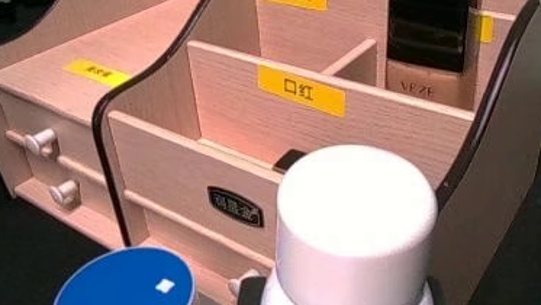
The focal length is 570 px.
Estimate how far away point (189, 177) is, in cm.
25.5
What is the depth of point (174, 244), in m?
0.30
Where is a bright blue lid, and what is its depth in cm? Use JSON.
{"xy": [129, 297], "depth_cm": 21.8}
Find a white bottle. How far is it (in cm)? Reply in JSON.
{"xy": [348, 304], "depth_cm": 11.6}
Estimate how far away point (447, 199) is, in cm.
19.5
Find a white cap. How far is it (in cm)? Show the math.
Position in the image: (357, 206)
Opposite edges: (278, 234), (430, 237)
Apparent size = √((430 - 278)² + (237 - 234)²) = 152 px
Real size ≈ 3.1 cm
Distance from the camera = focal length · real size / apparent size = 570 · 3.1 / 152 = 11.6 cm
